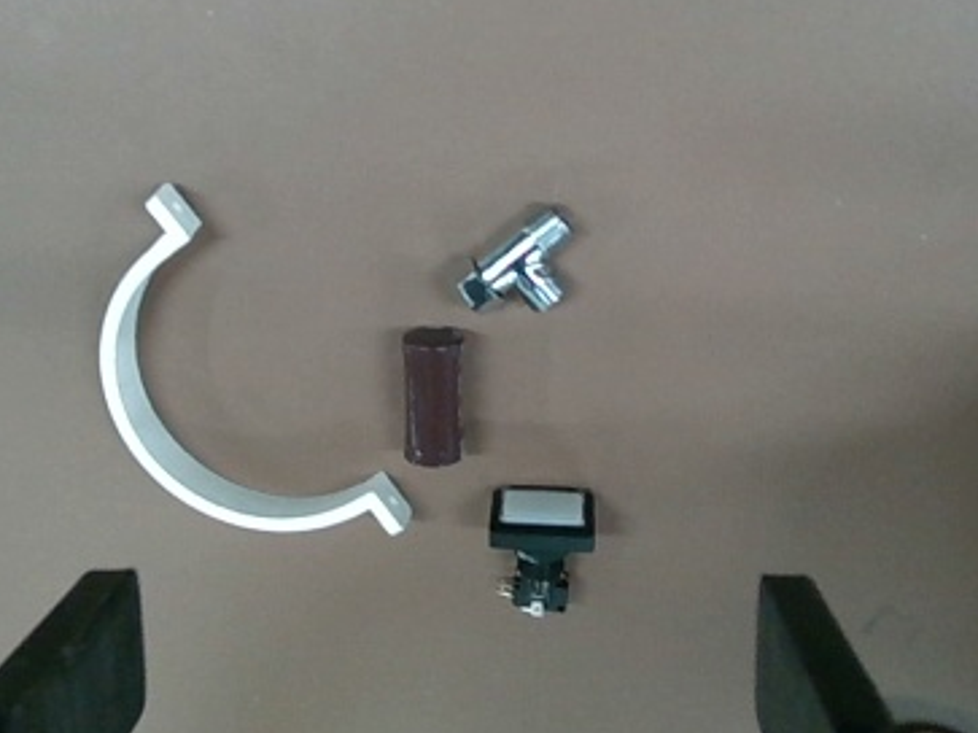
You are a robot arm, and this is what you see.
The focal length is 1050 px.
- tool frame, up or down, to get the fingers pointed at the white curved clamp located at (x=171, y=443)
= down
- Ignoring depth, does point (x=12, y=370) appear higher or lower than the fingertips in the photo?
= higher
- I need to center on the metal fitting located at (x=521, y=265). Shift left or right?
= right
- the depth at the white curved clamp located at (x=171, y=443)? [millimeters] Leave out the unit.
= 521
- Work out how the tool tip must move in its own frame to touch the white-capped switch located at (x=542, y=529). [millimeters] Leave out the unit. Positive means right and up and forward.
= (23, -103, 319)
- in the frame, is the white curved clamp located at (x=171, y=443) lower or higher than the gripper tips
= higher
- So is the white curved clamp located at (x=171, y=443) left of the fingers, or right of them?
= left
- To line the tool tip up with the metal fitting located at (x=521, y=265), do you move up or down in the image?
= up
